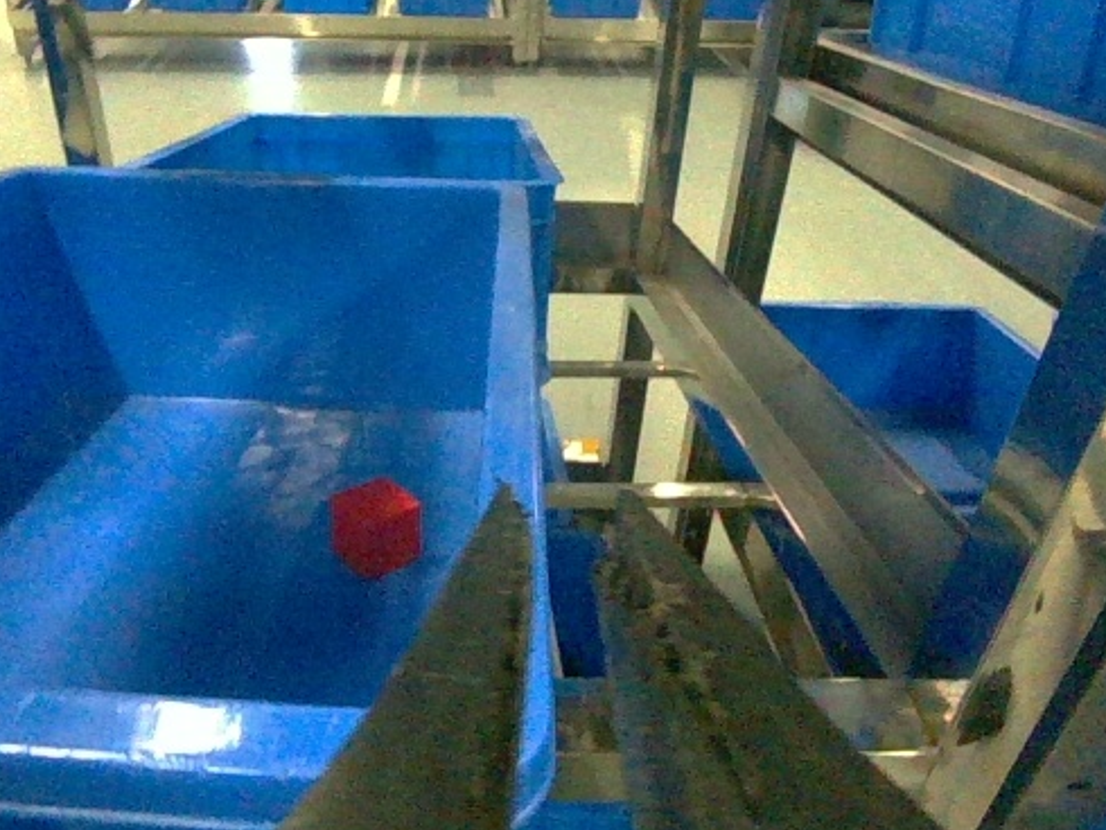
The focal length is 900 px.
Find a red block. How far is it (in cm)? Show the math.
Position in the image: (378, 540)
Opposite edges: (374, 481), (379, 576)
Size in the image = sqrt((379 - 374)^2 + (576 - 481)^2) = 95 px
Physical size ≈ 5.0 cm
Distance from the camera = focal length * physical size / size in the image = 900 * 5.0 / 95 = 47.4 cm
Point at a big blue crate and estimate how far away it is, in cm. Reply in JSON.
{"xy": [62, 407], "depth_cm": 65.1}
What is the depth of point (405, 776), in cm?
6.2
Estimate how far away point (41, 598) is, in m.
0.464
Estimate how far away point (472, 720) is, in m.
0.068
